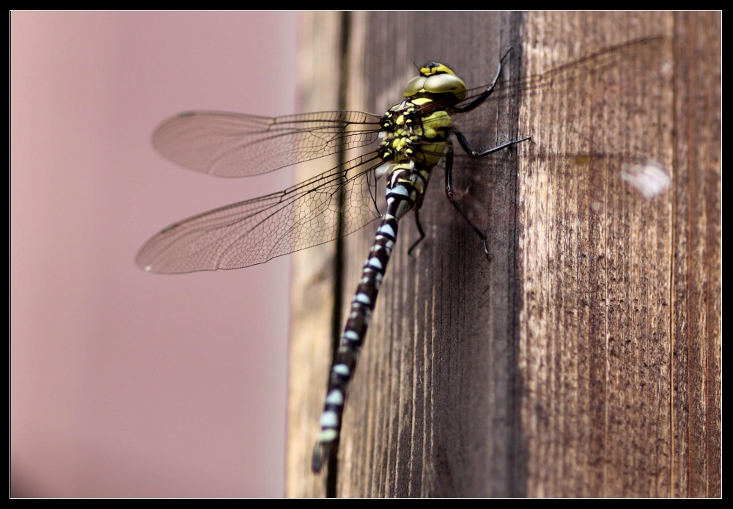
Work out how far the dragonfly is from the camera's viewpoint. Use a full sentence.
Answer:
From where the picture was taken, the dragonfly is about 125 millimetres away.
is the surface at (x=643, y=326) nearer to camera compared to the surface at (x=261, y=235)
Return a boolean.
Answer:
true
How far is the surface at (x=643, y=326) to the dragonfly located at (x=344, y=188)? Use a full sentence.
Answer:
From the surface at (x=643, y=326) to the dragonfly located at (x=344, y=188) it is 52 millimetres.
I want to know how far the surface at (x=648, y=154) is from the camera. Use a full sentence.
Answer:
Looking through the camera, the surface at (x=648, y=154) is about 104 millimetres away.
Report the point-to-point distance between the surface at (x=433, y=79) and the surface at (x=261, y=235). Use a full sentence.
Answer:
The Euclidean distance from the surface at (x=433, y=79) to the surface at (x=261, y=235) measures 38 millimetres.
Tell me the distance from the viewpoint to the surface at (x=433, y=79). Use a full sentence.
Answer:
The surface at (x=433, y=79) sits 116 millimetres from the camera.
